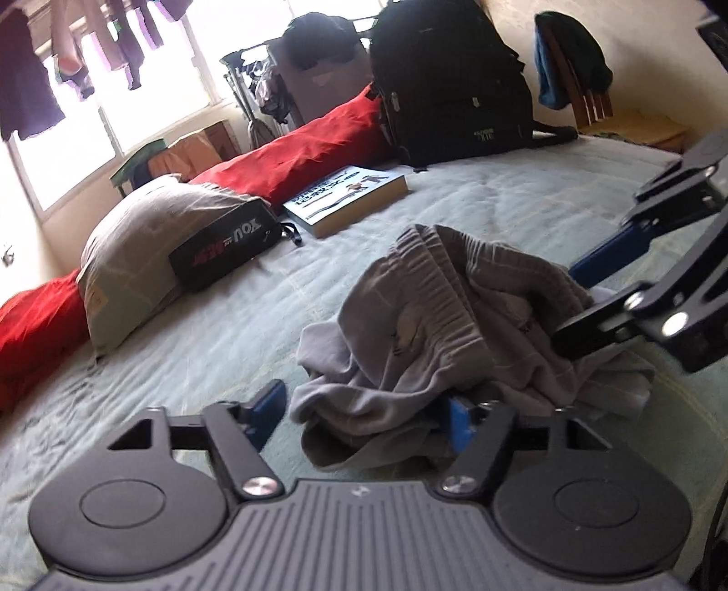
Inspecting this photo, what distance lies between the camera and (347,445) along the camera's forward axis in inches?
6.24

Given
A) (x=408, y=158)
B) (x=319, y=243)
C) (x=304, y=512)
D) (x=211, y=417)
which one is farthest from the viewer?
(x=408, y=158)

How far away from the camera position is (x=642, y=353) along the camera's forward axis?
0.531ft

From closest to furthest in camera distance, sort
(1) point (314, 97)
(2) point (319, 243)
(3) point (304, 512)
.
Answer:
(3) point (304, 512) → (2) point (319, 243) → (1) point (314, 97)

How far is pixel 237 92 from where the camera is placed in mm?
1637

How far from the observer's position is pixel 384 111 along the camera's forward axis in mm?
679

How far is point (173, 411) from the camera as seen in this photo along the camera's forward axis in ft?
0.942

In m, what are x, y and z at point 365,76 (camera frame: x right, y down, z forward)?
(0.027, -1.338, 1.643)

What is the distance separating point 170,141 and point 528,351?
8.011 feet

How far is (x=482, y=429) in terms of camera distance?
8.5 centimetres

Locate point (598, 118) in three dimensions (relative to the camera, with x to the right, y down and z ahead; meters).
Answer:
(0.971, -0.771, 0.968)

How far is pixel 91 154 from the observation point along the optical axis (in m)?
1.626

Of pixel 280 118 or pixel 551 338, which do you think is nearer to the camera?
pixel 551 338

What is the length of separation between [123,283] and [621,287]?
0.716 m

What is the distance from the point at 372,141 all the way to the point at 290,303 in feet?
1.925

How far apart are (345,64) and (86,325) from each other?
1807 millimetres

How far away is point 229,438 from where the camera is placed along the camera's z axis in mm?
81

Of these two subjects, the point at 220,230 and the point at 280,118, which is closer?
the point at 220,230

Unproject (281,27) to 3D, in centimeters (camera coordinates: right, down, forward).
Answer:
(-58.7, -209.1, 184.5)

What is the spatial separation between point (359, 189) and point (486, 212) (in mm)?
259

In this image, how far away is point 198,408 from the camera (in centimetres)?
27.9

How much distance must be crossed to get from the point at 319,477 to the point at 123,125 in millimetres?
2588

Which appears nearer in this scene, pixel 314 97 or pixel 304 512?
pixel 304 512
